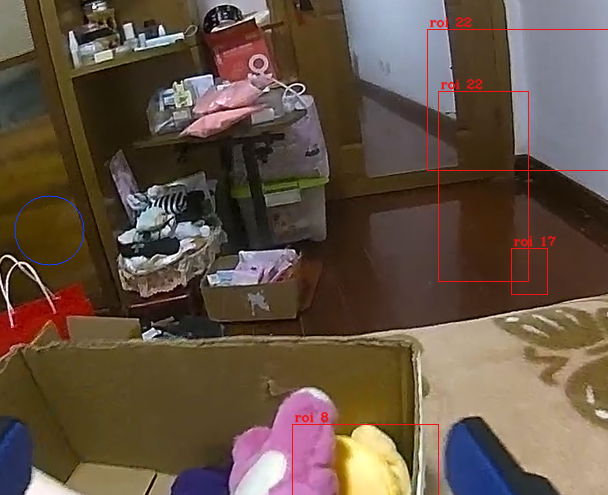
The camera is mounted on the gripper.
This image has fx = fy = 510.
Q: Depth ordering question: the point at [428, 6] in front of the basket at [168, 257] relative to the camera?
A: No.
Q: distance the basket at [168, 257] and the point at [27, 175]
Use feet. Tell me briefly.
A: Just about 1.7 feet.
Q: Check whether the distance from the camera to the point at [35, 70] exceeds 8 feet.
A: No.
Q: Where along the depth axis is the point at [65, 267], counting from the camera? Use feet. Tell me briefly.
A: 4.6 feet, roughly.
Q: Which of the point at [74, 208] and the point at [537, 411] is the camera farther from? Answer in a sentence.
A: The point at [74, 208] is the more distant one.
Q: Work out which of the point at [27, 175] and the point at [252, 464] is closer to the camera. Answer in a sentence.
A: The nearer one is the point at [252, 464].
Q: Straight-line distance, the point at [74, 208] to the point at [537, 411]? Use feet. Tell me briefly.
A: Approximately 4.3 feet.
